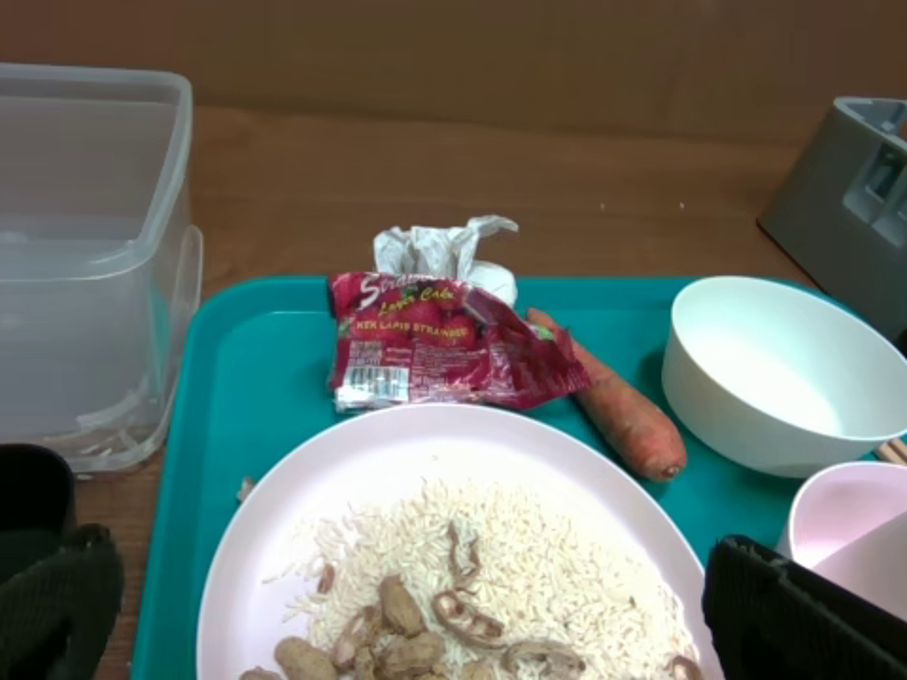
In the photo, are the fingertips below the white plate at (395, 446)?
yes
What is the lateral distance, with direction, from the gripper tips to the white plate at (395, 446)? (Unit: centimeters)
0.9 left
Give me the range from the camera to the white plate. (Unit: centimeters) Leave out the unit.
27.2
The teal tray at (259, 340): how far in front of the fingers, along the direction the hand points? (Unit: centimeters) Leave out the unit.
22.9
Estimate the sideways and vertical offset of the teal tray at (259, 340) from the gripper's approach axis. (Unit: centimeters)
8.5 left / 7.4 down
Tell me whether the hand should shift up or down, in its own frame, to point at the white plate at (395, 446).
down
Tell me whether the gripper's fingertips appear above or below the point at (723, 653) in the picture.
above
